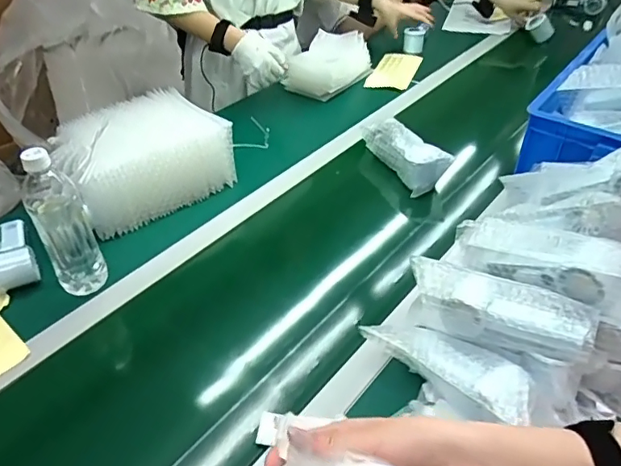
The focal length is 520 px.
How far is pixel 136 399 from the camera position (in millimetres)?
1042

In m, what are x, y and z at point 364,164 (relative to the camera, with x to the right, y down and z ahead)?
(0.110, -0.138, 1.050)

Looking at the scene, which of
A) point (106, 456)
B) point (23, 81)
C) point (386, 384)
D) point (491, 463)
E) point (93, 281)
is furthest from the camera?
point (23, 81)

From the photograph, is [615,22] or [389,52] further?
[389,52]

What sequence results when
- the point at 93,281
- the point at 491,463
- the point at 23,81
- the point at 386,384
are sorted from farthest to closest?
the point at 23,81 > the point at 93,281 > the point at 386,384 > the point at 491,463

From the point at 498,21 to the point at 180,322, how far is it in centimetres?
123.2

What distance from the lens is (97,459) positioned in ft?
3.356

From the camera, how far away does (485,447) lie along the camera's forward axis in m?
0.318

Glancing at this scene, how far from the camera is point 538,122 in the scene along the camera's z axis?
80.1 centimetres

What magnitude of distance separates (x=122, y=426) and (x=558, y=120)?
3.200ft

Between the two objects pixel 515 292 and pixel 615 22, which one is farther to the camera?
pixel 615 22

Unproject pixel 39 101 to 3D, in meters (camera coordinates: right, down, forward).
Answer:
(-0.924, -0.449, 1.770)

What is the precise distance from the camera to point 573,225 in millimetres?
628

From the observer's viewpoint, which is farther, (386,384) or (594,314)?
(386,384)

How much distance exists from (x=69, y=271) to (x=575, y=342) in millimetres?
637

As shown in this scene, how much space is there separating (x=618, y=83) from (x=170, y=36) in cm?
131.3

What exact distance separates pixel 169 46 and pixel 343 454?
1617 mm

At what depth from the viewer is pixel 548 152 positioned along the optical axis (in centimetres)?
82.8

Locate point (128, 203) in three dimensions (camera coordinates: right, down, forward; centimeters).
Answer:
(-29.0, -4.7, 82.8)

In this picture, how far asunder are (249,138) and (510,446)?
0.897 metres

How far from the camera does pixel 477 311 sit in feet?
1.900

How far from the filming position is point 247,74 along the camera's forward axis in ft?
3.639

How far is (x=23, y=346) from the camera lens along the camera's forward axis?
0.677 m
